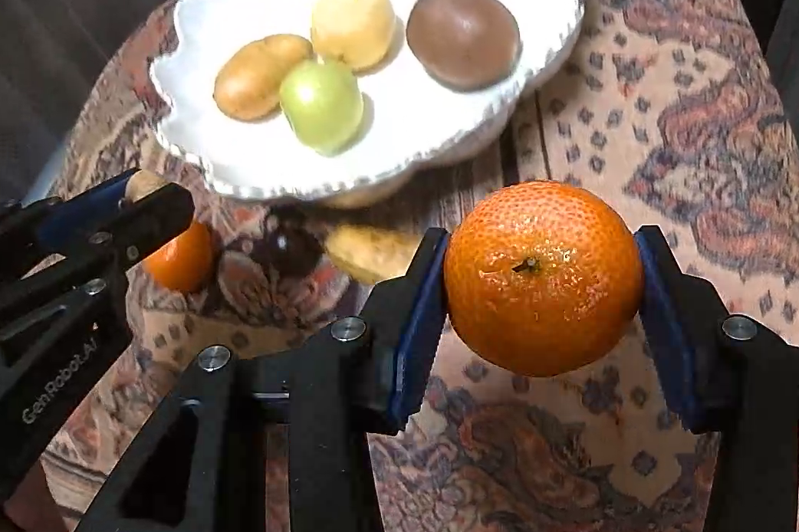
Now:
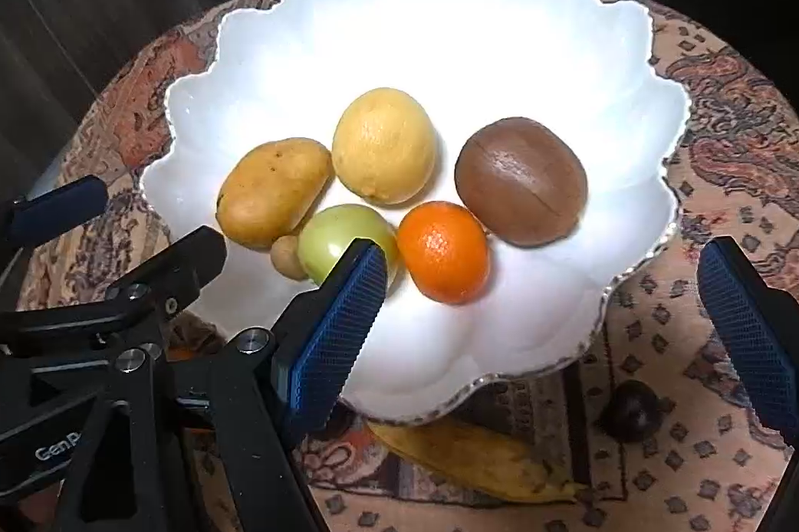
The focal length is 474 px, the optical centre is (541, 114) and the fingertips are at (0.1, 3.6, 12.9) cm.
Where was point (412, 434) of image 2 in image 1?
[361, 243]
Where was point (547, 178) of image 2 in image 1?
[477, 22]
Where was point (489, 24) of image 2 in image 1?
out of view
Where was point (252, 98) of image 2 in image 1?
[245, 7]
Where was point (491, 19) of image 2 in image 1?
out of view
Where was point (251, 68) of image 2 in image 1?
out of view
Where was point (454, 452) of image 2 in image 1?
[396, 255]
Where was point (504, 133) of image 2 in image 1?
out of view
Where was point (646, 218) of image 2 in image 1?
[561, 35]
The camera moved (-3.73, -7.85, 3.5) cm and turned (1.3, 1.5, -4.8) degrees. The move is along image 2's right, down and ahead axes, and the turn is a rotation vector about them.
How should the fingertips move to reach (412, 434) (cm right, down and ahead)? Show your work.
Same point in image 1: (361, 243)
Lens distortion: too large to triangulate
Depth by eye ≈ 16.1 cm
Right of the camera ≈ -5.4 cm
Down from the camera ≈ 13.5 cm
Offset = (right, down, depth) − fingertips = (-5.4, 13.5, 16.1) − (0.1, 3.6, 12.9) = (-5.5, 9.9, 3.2) cm
If I closed now, would that point be between the fingertips? no
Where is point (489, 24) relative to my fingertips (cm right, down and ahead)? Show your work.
Same point in image 1: out of view, so can't triangulate
Depth by eye ≈ 29.7 cm
Right of the camera = (x − centre x) × depth ÷ focal length = (489 − 541) × 29.7 ÷ 474 = -3.3 cm
Down from the camera = (y − centre y) × depth ÷ focal length = (24 − 114) × 29.7 ÷ 474 = -5.6 cm
Offset = (right, down, depth) − fingertips = (-3.3, -5.6, 29.7) − (0.1, 3.6, 12.9) = (-3.4, -9.2, 16.8) cm
If I closed now, would that point be between the fingertips? no
